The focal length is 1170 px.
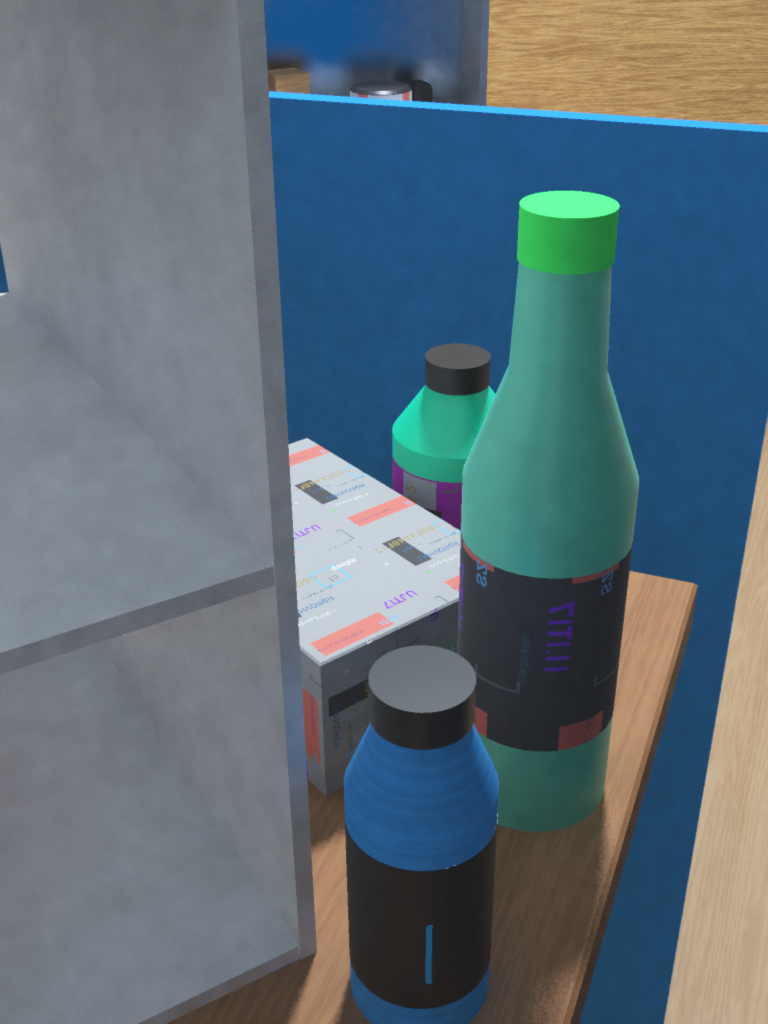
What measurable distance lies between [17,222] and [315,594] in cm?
18.8

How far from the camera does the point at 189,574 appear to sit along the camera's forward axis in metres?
0.315

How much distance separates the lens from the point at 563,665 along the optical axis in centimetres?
40.7

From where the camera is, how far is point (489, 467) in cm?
38.6

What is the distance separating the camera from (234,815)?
42.0cm

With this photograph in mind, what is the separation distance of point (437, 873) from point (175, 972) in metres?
0.110

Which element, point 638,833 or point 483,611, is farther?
point 638,833

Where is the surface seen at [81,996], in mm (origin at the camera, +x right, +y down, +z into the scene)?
(-97, 156, 378)

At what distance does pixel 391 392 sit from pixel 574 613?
1.799 feet

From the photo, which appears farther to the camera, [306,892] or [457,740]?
[306,892]

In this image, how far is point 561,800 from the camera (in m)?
0.440

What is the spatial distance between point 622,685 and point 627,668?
0.51 inches

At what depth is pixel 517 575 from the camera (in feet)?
1.283

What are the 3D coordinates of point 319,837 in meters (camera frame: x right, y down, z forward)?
(-0.024, 0.123, 0.445)

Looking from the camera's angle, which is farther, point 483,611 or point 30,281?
point 30,281

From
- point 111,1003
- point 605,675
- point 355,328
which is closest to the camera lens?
point 111,1003

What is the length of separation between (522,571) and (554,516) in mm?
24

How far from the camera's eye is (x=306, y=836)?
37.1 centimetres

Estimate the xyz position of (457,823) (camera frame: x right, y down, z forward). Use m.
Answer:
(0.021, 0.087, 0.328)

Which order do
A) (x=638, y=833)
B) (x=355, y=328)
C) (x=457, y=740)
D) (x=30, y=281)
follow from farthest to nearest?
(x=638, y=833) → (x=355, y=328) → (x=30, y=281) → (x=457, y=740)

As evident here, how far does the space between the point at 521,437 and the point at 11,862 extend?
0.240 m

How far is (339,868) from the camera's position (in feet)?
1.415

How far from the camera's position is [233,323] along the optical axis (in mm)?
296
